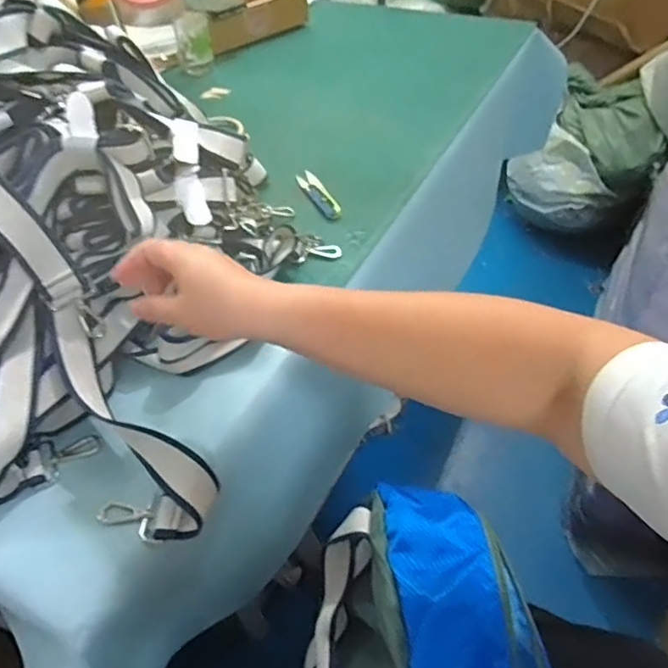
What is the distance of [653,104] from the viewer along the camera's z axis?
135.8 centimetres

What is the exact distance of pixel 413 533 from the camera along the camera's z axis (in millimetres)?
493

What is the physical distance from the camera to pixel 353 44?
104.1cm

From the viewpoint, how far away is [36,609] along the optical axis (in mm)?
399

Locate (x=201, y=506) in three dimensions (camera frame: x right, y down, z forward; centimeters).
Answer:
(-10.4, 13.5, 42.6)

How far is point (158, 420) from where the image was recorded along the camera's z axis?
19.77 inches

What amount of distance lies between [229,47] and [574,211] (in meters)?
1.072

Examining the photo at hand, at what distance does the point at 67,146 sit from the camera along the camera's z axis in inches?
18.98

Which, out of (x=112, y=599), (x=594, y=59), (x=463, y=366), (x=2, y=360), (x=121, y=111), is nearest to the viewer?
(x=463, y=366)

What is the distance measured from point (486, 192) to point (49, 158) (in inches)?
30.20

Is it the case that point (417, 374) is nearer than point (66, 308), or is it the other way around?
point (417, 374)

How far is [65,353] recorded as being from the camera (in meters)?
0.489

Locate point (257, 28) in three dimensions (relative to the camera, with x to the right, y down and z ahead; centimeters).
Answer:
(-14.7, -58.5, 103.9)

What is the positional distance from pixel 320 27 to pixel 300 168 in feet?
1.271

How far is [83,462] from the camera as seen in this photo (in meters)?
0.482

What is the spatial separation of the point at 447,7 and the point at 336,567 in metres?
1.847

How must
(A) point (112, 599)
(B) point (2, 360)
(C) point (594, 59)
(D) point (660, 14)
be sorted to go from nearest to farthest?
(A) point (112, 599), (B) point (2, 360), (D) point (660, 14), (C) point (594, 59)

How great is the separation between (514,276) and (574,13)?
0.734 m

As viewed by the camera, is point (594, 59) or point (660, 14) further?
point (594, 59)

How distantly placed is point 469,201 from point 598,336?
2.221 feet

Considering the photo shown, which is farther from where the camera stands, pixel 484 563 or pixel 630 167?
pixel 630 167

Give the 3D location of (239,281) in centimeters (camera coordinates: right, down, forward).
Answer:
(-6.8, -3.7, 39.0)

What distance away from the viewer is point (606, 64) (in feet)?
5.321
